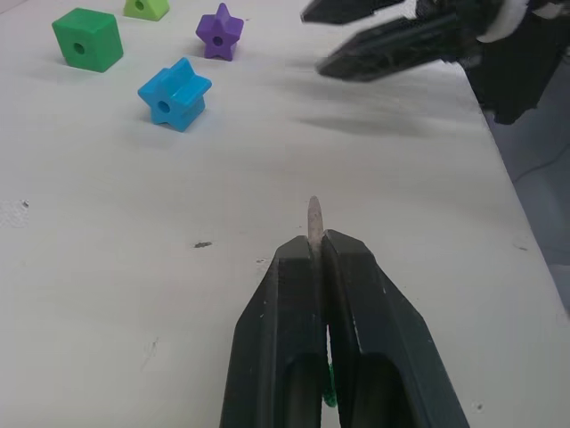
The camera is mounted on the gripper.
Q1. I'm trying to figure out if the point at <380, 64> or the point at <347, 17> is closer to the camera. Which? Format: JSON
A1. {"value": "point at <380, 64>"}

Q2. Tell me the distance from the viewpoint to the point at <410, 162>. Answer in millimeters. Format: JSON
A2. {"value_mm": 208}

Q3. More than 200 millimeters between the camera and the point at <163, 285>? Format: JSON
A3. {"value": false}

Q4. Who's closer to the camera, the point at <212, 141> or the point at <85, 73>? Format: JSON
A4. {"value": "point at <212, 141>"}

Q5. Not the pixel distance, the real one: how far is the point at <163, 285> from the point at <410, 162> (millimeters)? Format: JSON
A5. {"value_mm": 153}

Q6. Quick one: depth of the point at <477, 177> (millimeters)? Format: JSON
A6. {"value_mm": 207}

